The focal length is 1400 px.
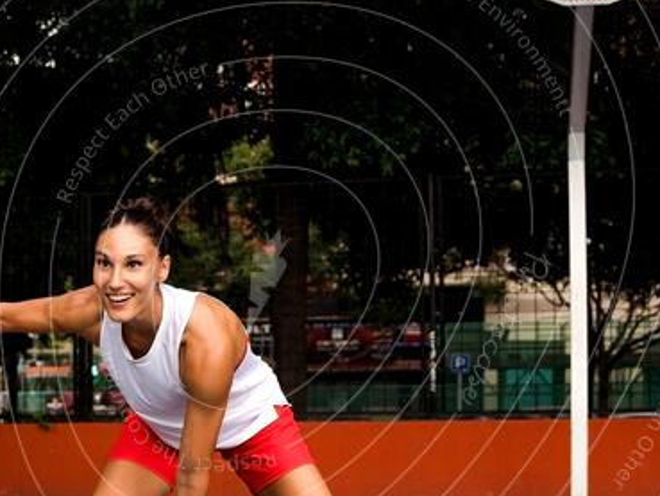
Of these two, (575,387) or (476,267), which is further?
(476,267)

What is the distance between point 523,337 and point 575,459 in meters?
2.28

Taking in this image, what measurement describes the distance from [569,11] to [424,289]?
11.1 feet

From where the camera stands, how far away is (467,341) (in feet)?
41.4

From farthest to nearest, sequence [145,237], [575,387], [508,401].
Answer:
[508,401], [575,387], [145,237]

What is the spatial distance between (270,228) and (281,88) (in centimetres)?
135

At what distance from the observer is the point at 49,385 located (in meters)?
13.2

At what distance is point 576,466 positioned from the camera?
10.5 m

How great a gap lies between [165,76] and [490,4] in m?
3.18

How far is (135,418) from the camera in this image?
5.05 meters

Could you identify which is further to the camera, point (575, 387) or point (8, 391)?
point (8, 391)

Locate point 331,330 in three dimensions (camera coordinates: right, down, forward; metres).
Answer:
(0.02, 0.81, 13.84)

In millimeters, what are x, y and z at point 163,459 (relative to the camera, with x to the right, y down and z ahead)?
(-594, 754, 4965)

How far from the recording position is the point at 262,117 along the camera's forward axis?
1387cm

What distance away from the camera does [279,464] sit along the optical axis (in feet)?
15.9

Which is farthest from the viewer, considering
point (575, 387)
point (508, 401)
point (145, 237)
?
point (508, 401)

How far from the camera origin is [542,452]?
472 inches

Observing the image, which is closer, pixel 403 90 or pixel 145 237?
pixel 145 237

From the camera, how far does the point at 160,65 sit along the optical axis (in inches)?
513

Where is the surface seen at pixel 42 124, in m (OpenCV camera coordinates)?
(-2.64, -1.13, 12.82)

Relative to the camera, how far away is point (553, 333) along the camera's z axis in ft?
41.8

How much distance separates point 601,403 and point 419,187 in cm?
314

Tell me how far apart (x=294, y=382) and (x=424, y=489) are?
1.71 meters
